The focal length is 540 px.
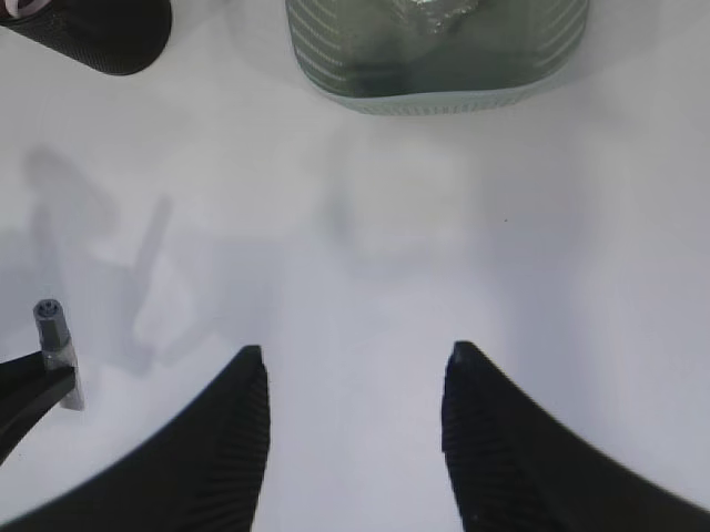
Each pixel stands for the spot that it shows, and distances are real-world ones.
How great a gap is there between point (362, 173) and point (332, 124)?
40mm

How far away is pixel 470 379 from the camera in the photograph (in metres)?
0.10

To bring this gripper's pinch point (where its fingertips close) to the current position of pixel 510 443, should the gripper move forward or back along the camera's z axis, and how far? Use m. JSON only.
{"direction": "back", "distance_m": 0.042}

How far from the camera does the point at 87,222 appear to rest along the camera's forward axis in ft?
1.34

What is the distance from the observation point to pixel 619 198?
0.34 meters

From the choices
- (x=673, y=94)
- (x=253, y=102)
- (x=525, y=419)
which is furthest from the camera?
(x=253, y=102)

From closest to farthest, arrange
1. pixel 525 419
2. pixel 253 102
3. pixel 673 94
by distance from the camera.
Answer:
pixel 525 419 → pixel 673 94 → pixel 253 102

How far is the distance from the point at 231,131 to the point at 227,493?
330 millimetres

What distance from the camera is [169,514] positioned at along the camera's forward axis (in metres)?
0.06

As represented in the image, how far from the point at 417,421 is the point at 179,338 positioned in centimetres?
18.0

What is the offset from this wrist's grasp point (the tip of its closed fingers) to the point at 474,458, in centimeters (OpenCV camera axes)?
(2.2, 1.2, -2.5)

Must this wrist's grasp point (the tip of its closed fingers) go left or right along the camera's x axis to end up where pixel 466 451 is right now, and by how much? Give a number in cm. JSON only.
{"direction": "right", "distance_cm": 2.1}

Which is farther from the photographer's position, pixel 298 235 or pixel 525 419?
pixel 298 235

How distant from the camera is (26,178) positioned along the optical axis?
417 mm

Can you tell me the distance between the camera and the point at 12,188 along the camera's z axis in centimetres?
41.9

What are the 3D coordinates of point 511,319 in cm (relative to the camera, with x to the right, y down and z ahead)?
(10.0, 4.9, 35.4)

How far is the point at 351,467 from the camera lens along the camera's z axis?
0.37 m

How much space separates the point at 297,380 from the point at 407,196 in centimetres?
14.9

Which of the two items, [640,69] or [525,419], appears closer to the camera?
[525,419]

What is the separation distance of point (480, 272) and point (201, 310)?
199mm

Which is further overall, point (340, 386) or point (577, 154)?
point (340, 386)

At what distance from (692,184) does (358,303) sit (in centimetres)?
22.0

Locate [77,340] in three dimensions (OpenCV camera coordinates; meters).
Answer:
(-0.210, 0.072, 0.411)

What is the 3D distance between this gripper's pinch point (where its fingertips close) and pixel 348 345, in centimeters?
25.6

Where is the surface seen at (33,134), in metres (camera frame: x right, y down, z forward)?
(-0.245, -0.083, 0.415)

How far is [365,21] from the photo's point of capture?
365 mm

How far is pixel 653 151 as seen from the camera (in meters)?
0.34
